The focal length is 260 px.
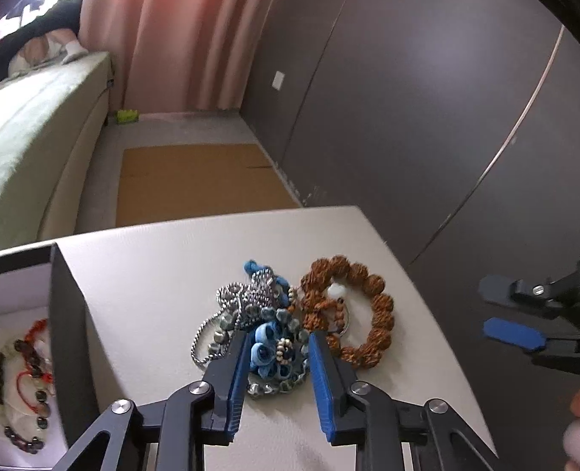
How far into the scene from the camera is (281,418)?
5.07 inches

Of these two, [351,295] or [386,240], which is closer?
[351,295]

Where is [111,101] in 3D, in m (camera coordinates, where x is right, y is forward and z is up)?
(-1.021, 1.126, 0.840)

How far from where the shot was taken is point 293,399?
5.51 inches

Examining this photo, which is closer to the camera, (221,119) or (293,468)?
(293,468)

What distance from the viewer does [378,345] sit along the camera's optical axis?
0.559 ft

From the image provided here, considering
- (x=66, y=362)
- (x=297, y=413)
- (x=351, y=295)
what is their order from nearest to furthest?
(x=66, y=362) → (x=297, y=413) → (x=351, y=295)

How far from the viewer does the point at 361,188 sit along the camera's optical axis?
769mm

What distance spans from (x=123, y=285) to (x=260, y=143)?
1.313 meters

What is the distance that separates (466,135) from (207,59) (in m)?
1.353

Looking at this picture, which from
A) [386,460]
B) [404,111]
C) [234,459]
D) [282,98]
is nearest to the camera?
[386,460]

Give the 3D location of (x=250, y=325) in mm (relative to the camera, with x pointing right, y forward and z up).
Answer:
(-24, 153, -55)

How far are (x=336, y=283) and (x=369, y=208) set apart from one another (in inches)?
22.88

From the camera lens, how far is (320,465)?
11.1 centimetres

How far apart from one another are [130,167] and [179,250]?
0.986 metres

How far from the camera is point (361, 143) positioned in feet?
2.464

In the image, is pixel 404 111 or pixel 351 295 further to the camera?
pixel 404 111

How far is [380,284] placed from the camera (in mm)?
209

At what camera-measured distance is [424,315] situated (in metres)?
0.222

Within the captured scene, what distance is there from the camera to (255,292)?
0.169m

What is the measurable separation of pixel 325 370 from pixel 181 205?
881mm

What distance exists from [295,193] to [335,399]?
3.449 ft

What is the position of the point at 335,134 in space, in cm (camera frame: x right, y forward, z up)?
(15.8, 84.8, 35.2)
